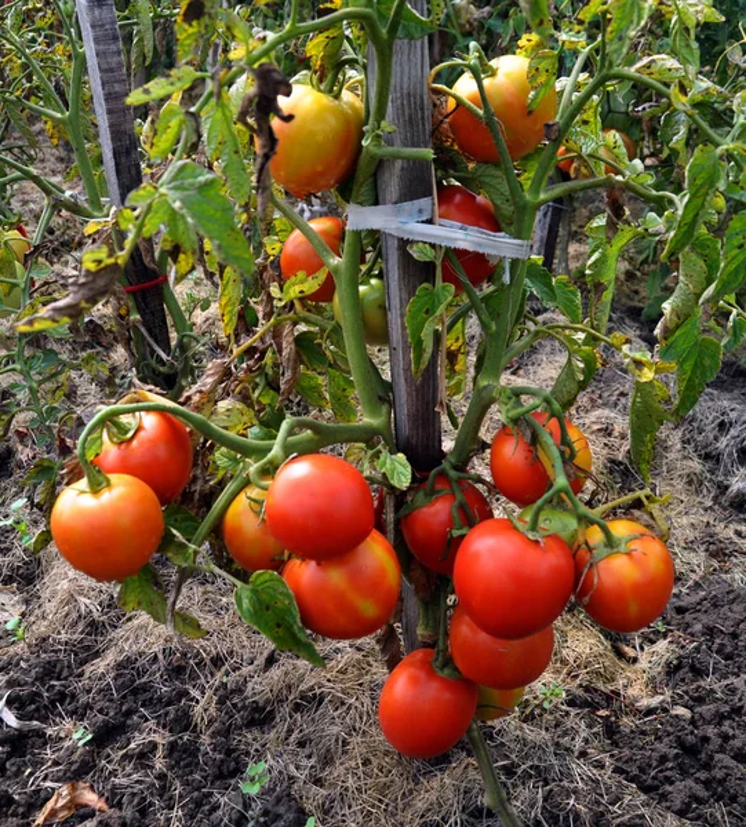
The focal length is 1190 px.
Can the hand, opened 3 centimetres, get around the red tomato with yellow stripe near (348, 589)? no
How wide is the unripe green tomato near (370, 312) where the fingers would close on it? I'd put it at 4.3 centimetres.
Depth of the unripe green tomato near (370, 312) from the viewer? Maybe 82.4 centimetres.
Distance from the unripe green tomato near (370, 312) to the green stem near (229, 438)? Best guess: 16.1 centimetres.
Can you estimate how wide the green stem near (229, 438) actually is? Around 1.0 centimetres across.
